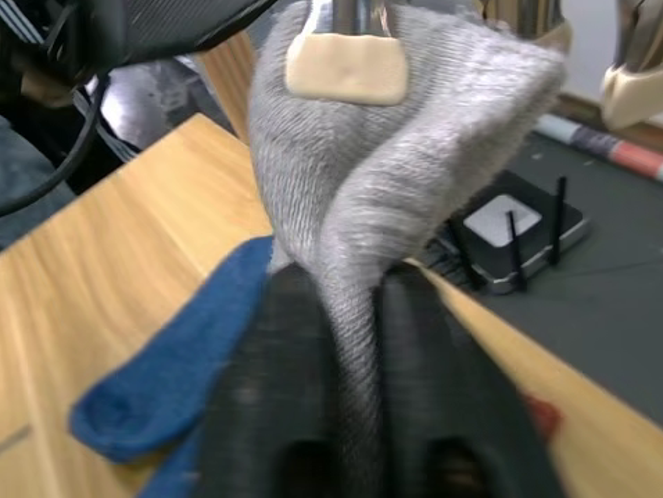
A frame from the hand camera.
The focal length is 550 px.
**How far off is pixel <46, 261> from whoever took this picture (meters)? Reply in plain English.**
From the lens, pixel <46, 261> is about 0.455 m away.

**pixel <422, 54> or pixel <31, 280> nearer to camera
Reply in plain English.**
Between pixel <422, 54> and pixel <31, 280>, the one more in the foreground is pixel <422, 54>.

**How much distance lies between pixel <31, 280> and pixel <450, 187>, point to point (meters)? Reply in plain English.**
The direct distance between pixel <31, 280> and pixel <450, 187> works out to 0.452 m.

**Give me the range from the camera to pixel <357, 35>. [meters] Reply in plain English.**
Pixel <357, 35> has a depth from the camera of 0.101 m.

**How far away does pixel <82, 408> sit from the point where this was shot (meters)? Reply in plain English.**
From the viewpoint of this photo, pixel <82, 408> is 0.307 m away.

